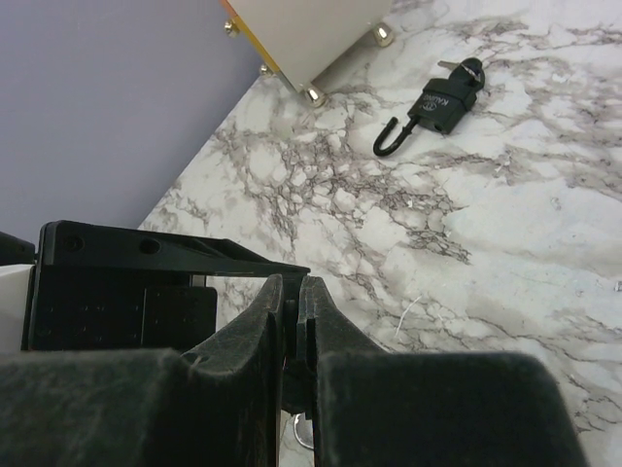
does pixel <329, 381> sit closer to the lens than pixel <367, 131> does yes
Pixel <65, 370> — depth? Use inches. 1.3 inches
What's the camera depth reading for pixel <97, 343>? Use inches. 7.5 inches
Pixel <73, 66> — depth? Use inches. 23.2 inches
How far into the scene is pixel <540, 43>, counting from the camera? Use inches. 15.3 inches
